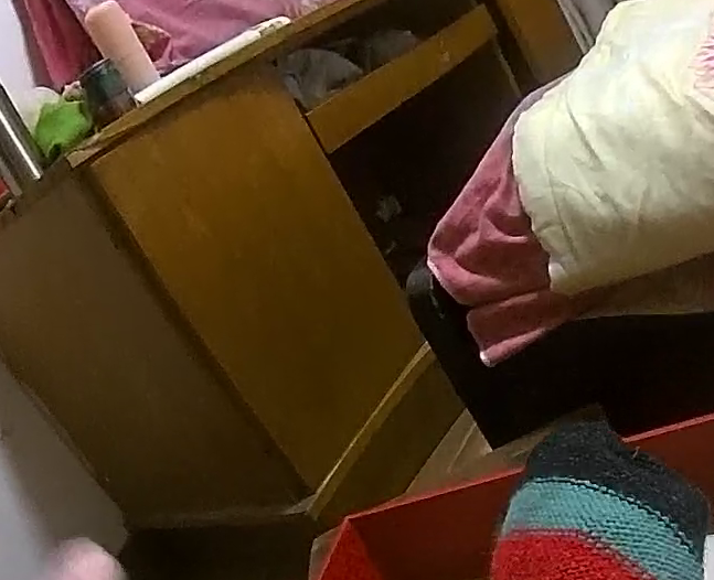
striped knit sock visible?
yep

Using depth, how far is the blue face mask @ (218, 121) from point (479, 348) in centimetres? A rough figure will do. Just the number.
can't see any blue face mask

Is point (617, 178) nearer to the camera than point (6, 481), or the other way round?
point (617, 178)

